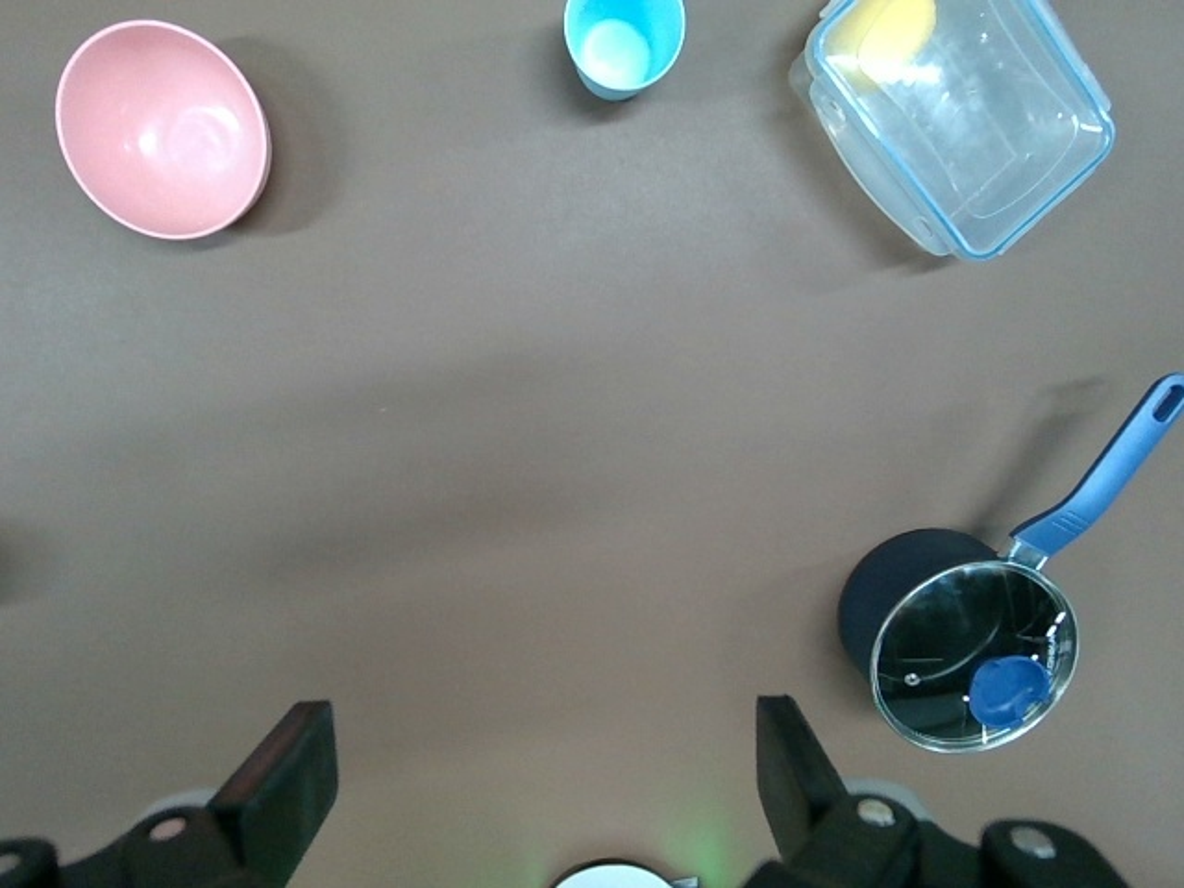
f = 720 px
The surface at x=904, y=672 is 4.5 cm above the table.
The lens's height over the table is 57.6 cm.
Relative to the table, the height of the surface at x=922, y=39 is 5.6 cm.
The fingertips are 43.3 cm off the table.
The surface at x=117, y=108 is 2.8 cm above the table.
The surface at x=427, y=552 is 0.0 cm above the table.
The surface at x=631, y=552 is 0.0 cm above the table.
